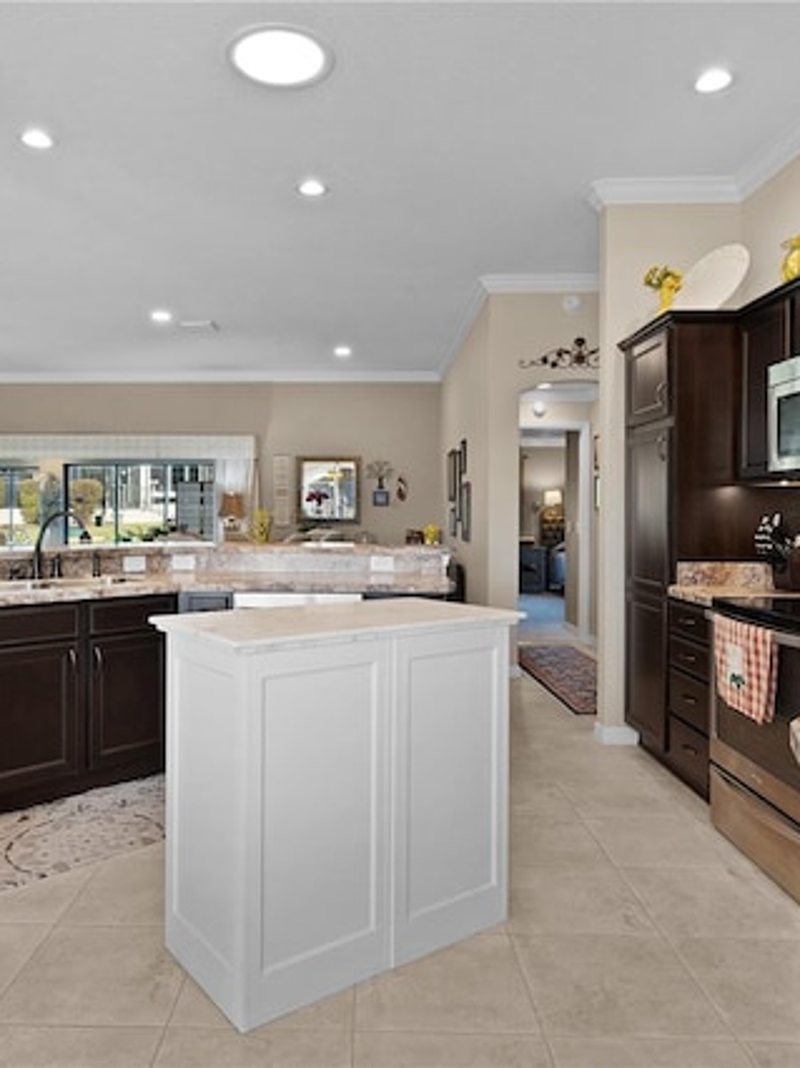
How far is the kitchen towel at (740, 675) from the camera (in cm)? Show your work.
Opposite edges: (743, 621), (748, 719)
True size ≈ 34.9 cm
Size in pixels = √((748 − 743)² + (719 − 621)²) = 98 px
Focal length ≈ 730 px
Distance = focal length × true size / size in pixels = 730 × 34.9 / 98 = 260.0 cm
